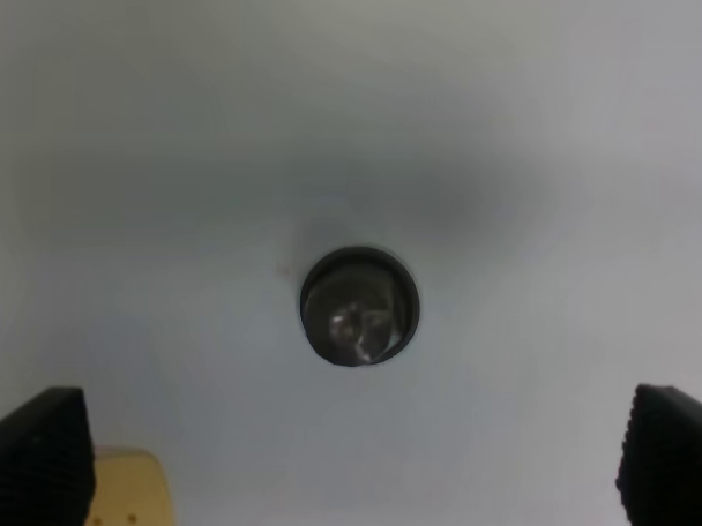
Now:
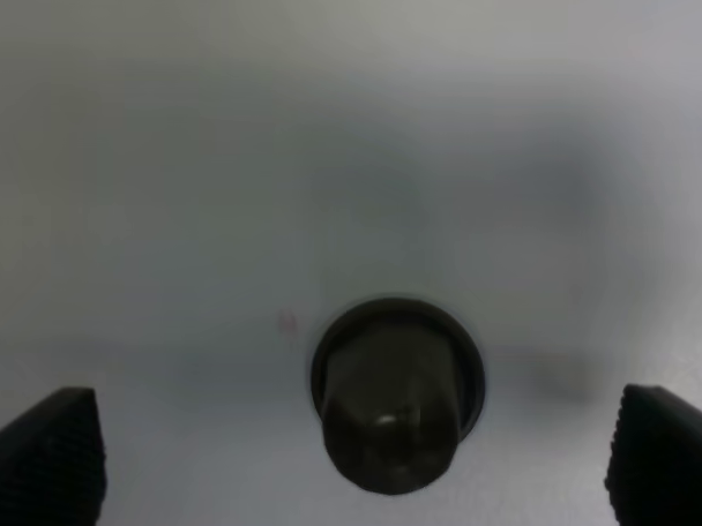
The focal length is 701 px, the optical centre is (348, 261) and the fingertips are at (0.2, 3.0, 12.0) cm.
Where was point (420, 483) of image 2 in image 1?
[370, 357]
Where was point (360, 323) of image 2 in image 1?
[332, 264]
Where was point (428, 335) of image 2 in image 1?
[377, 269]
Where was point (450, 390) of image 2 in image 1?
[390, 299]
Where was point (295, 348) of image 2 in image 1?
[287, 282]
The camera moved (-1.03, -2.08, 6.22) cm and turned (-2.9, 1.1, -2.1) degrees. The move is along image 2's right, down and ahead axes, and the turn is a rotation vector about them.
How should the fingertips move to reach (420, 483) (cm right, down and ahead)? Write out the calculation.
Same point in image 1: (370, 357)
Lens distortion: small
Without the rotation = (370, 357) rotated by (2.9, -1.1, 2.1) degrees = (354, 322)
Shift in y = 322 − 483 = -161 px
Pixels from centre = 322 − 261 = 61 px
Depth = (focal length × move down − pixels from centre × move ahead) / shift = (701 × (-2.08) − 61 × 6.22) / (-161) = (-1458.08 − 379.42) / (-161) = -1837.5 / (-161) = 11.4 cm
Right of the camera = (x − centre x) × depth / focal length = (420 − 348) × 11.4 / 701 = 1.2 cm
Down from the camera = (y − centre y) × depth / focal length = (483 − 261) × 11.4 / 701 = 3.6 cm
From the fingertips = (right, down, depth) − fingertips = (1.2, 3.6, 11.4) − (0.2, 3.0, 12.0) = (1.0, 0.6, -0.6) cm
Between the fingers? yes
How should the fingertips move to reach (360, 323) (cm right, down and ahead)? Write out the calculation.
Same point in image 1: (332, 264)
Lens distortion: small
Without the rotation = (332, 264) rotated by (2.9, -1.1, 2.1) degrees = (319, 228)
Shift in y = 228 − 323 = -95 px
Pixels from centre = 228 − 261 = -33 px
Depth = (focal length × move down − pixels from centre × move ahead) / shift = (701 × (-2.08) − (-33) × 6.22) / (-95) = (-1458.08 − (-205.26)) / (-95) = -1252.82 / (-95) = 13.2 cm
Right of the camera = (x − centre x) × depth / focal length = (360 − 348) × 13.2 / 701 = 0.2 cm
Down from the camera = (y − centre y) × depth / focal length = (323 − 261) × 13.2 / 701 = 1.2 cm
From the fingertips = (right, down, depth) − fingertips = (0.2, 1.2, 13.2) − (0.2, 3.0, 12.0) = (0.0, -1.8, 1.2) cm
Between the fingers? no
